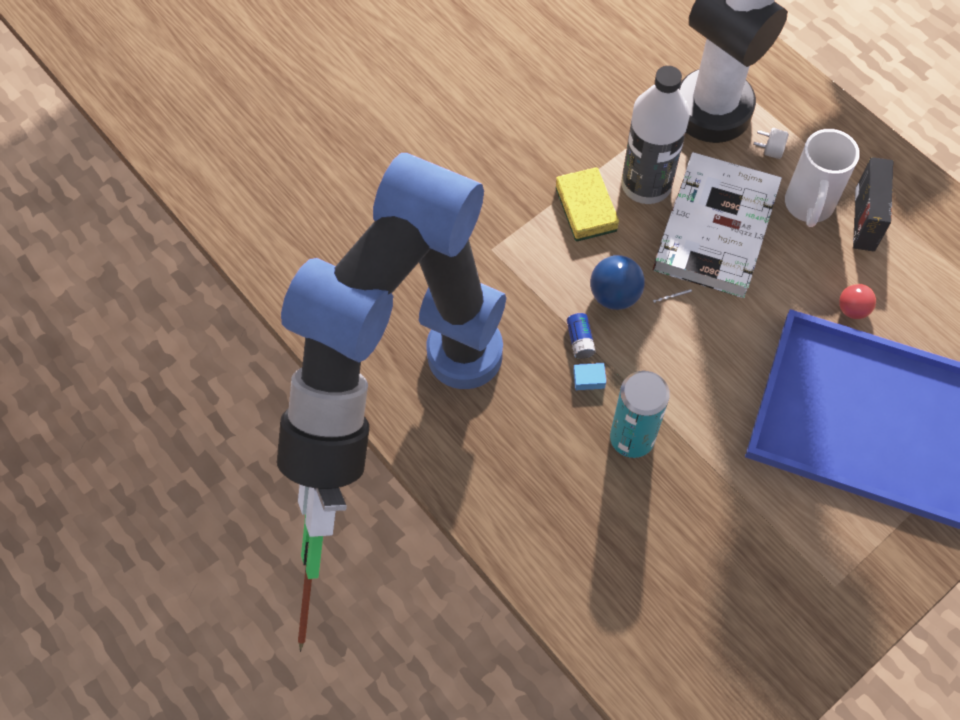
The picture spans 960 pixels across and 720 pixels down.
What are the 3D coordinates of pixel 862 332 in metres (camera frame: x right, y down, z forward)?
(0.463, -0.033, 1.404)

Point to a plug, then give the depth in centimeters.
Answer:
(774, 142), 152.2 centimeters

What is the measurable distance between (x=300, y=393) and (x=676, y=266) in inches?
22.88

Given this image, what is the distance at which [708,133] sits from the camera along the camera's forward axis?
5.022 ft

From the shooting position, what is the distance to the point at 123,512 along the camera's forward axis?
2.300m

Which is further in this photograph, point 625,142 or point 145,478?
point 145,478

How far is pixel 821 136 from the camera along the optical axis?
1431 millimetres

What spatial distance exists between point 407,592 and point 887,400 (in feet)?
3.680

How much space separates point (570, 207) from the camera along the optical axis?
147.9cm

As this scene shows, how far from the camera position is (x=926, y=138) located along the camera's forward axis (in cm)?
267.5

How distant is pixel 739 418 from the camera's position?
1.376m

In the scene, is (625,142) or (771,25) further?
(625,142)

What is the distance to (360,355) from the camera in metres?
1.032

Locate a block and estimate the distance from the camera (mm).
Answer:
[589,376], 1384 mm

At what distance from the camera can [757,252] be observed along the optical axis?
1445 millimetres

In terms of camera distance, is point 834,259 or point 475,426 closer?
point 475,426

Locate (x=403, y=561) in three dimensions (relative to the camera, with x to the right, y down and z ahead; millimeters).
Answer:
(-149, 391, 2250)

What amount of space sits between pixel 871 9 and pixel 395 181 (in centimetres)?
222.5

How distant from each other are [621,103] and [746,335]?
15.02 inches
